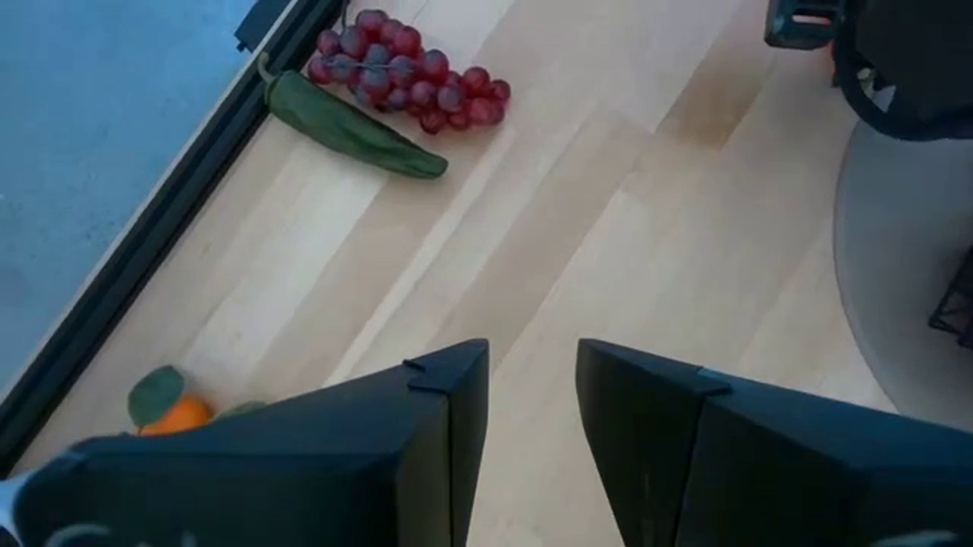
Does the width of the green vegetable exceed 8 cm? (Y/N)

N.

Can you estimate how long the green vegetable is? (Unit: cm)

13.4 cm.

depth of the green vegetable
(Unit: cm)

33.4 cm.

